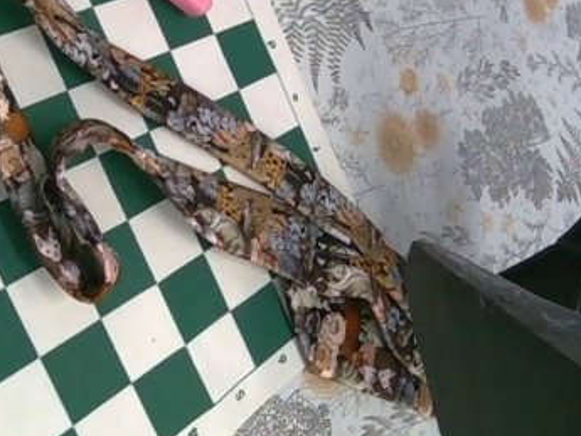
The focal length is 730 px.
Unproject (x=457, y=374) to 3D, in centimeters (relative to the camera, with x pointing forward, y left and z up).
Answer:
(12.6, -2.7, -2.6)

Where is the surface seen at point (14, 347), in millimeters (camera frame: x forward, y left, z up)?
(325, 128, -60)

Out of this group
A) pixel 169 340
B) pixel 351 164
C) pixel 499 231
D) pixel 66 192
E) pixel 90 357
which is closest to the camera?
pixel 66 192

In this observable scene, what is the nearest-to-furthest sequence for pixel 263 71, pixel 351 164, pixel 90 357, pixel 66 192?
pixel 66 192 < pixel 90 357 < pixel 263 71 < pixel 351 164

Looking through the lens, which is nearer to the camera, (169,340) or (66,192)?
(66,192)

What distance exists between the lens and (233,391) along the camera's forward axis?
410 mm

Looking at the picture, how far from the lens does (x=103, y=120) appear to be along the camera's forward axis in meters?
0.370

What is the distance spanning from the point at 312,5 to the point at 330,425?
277mm

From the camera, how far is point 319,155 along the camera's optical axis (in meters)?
0.483

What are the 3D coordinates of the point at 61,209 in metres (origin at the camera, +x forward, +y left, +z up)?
(0.337, 0.110, 0.004)

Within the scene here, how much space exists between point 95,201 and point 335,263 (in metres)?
0.164

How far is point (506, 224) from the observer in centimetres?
63.0

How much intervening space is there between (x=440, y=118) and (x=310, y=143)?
0.499 ft

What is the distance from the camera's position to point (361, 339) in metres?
0.476

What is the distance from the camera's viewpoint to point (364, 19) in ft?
1.762

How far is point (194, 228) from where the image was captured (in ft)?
1.267

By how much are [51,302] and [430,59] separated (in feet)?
1.224

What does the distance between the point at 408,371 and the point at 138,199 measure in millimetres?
228

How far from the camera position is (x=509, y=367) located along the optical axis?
0.344ft

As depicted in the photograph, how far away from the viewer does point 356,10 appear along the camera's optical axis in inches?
20.97

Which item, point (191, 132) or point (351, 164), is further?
point (351, 164)

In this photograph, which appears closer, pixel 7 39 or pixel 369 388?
pixel 7 39

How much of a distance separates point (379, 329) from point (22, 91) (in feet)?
0.896
